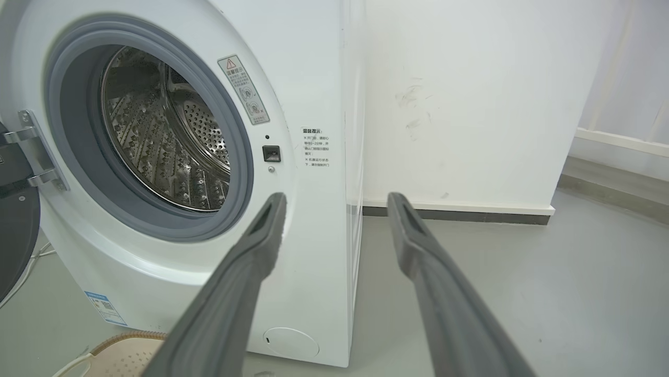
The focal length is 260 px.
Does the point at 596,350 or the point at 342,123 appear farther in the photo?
the point at 596,350

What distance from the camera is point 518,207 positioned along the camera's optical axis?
2.950ft

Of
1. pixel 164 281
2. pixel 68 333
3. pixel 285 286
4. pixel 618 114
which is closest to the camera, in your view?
pixel 285 286

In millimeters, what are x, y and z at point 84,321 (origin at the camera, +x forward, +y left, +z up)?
(661, 671, -370)

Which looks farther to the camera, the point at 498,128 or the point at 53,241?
the point at 498,128

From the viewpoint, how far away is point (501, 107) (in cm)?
77.1

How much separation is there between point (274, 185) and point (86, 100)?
0.362 m

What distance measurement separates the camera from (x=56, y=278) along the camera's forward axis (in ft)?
2.653

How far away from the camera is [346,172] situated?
12.74 inches

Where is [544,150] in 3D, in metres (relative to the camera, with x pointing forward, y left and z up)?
(0.801, -0.671, 0.109)

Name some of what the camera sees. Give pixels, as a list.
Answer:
- thin cable [31, 261]

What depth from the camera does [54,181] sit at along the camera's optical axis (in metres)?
0.430

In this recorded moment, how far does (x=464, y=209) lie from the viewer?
93.4 cm

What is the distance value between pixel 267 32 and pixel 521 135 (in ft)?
2.784

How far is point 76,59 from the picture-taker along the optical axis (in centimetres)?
33.6

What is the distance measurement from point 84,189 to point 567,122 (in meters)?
1.205

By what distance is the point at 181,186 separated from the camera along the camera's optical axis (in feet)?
2.230

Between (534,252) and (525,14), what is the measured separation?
0.694 meters
